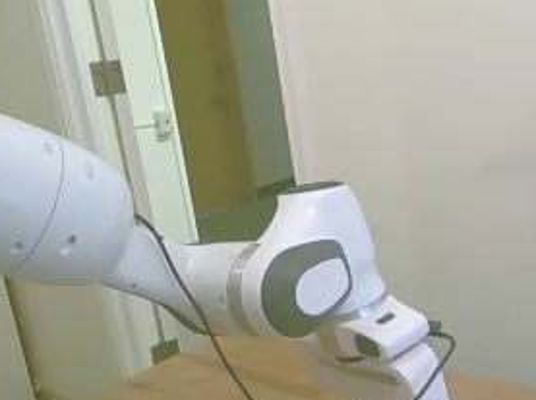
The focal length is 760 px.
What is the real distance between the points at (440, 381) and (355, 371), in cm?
10.7
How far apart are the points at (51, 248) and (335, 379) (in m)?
0.416
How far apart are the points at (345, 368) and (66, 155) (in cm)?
41.6
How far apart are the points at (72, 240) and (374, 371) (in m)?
0.372
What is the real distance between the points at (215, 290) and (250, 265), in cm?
5.1
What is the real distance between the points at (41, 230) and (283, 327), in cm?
24.8
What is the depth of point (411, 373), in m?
0.747
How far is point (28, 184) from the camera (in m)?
0.504
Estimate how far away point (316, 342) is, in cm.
86.8
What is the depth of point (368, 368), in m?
0.808
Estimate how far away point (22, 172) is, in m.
0.502
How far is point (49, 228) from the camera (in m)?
0.522
